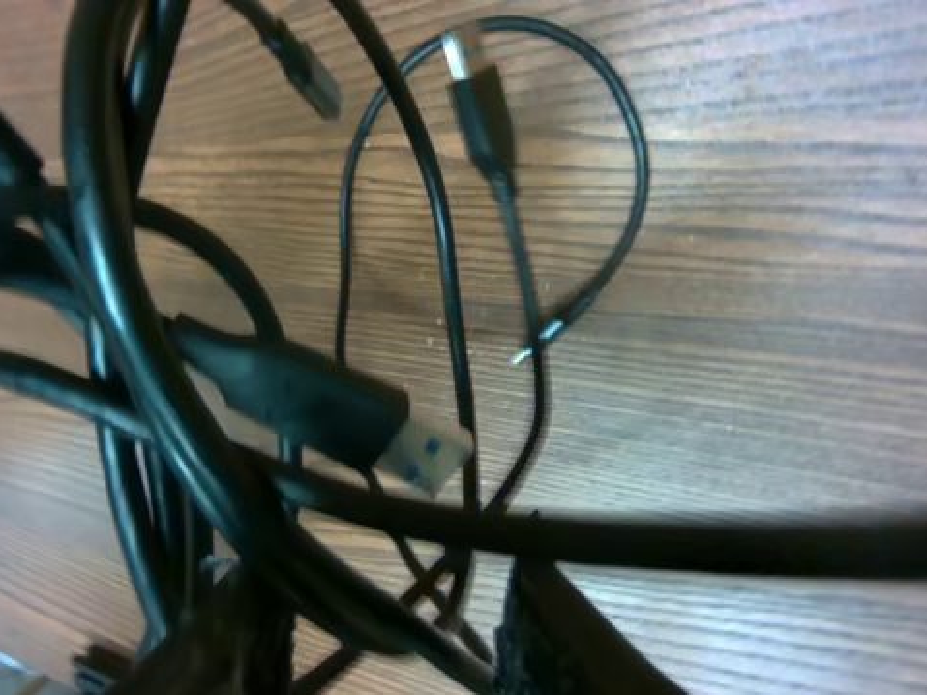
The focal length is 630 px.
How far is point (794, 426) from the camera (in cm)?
23.7
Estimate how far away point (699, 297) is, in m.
0.24
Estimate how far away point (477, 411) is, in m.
0.30
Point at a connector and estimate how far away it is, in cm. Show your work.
Pixel: (477, 90)
Edges: (457, 115), (506, 103)
Size in pixels = sqrt((506 - 457)^2 + (115 - 103)^2) = 50 px
True size: about 2.0 cm
Depth = focal length * true size / size in pixels = 630 * 2.0 / 50 = 25.2 cm
